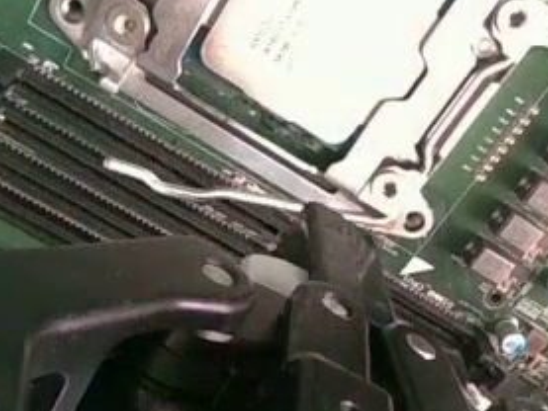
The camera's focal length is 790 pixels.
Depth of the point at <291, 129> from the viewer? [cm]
18.9 cm.
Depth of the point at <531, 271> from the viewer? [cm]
20.6 cm.
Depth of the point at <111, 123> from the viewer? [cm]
18.8 cm.
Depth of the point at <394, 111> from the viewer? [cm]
18.3 cm.
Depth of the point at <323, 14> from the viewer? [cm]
17.3 cm.
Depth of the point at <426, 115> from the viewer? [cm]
18.4 cm.
